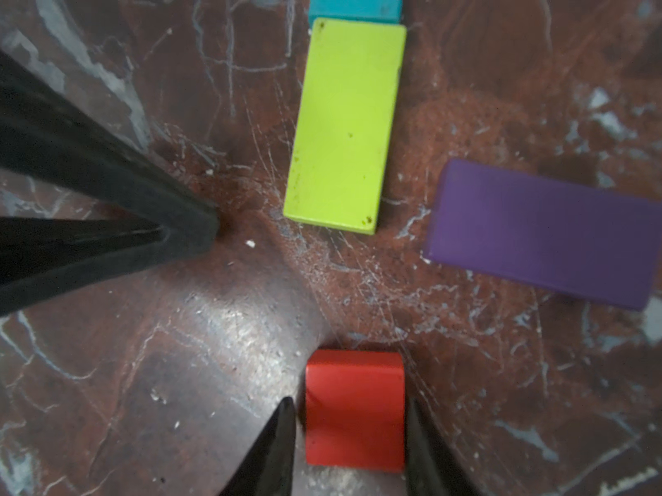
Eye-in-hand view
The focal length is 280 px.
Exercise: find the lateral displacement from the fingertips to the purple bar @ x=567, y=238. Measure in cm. 6.2 right
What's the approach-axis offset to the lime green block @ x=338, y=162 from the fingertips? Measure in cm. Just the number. 2.6
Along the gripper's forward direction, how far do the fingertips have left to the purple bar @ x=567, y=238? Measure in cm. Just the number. 1.0
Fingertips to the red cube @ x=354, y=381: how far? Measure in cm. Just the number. 1.7
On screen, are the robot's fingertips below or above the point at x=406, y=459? above
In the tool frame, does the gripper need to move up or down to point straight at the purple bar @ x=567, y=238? up
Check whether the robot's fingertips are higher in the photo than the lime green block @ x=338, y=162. no
